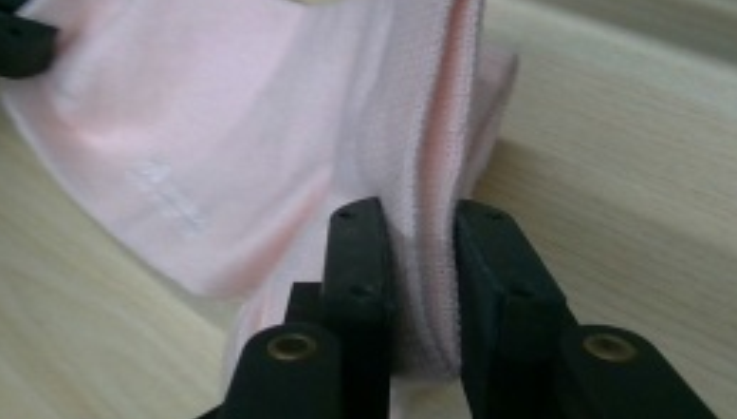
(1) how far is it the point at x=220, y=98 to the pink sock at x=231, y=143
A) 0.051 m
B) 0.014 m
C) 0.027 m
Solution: B) 0.014 m
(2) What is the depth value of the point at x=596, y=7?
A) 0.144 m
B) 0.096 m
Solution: A) 0.144 m
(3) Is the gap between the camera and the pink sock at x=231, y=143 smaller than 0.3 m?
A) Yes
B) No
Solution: A) Yes
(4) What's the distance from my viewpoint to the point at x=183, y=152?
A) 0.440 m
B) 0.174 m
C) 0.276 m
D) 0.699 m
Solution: B) 0.174 m
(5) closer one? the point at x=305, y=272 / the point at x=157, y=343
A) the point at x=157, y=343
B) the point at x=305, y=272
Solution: B) the point at x=305, y=272
